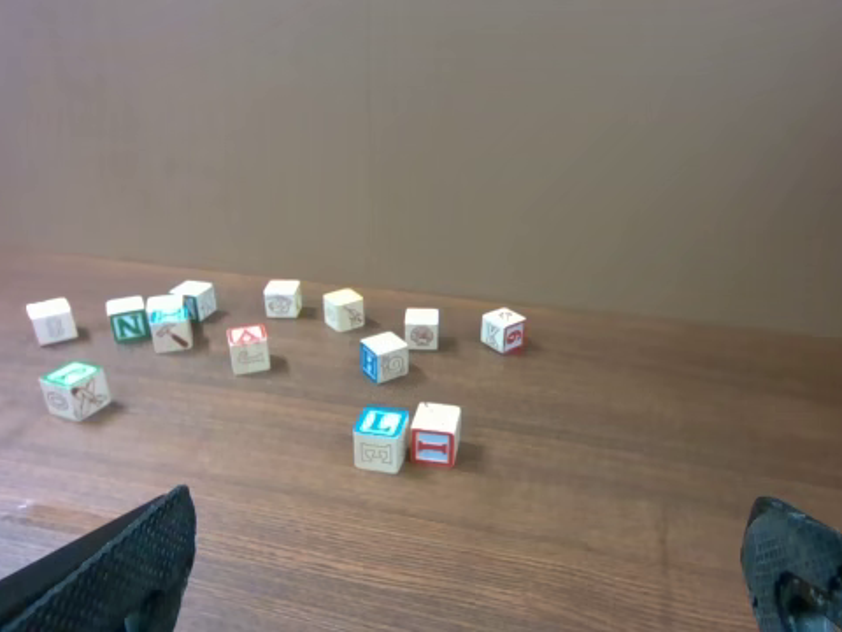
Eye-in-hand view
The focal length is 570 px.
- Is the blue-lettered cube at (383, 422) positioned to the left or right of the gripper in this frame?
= left
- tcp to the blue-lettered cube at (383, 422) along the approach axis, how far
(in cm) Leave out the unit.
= 24.3
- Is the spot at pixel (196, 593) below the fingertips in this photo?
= yes
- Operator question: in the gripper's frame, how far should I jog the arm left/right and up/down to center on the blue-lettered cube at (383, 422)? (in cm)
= left 5.9; down 15.1
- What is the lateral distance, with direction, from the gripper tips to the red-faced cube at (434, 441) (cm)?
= left 2.5
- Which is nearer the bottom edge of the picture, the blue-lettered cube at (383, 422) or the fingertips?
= the fingertips
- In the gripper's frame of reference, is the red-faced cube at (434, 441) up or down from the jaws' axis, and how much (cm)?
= down 16.3
